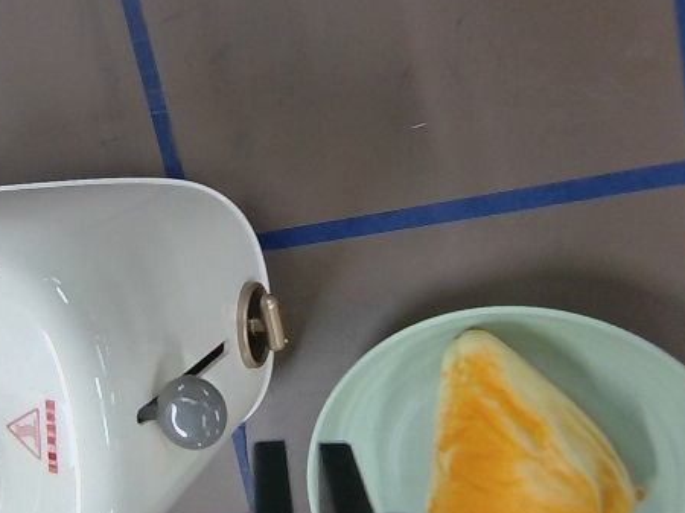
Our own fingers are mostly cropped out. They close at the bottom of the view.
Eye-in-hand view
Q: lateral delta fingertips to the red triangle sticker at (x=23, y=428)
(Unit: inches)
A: For the red triangle sticker at (x=23, y=428): 3.3 in left.
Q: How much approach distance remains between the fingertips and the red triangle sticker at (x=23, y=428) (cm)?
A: About 6.6 cm.
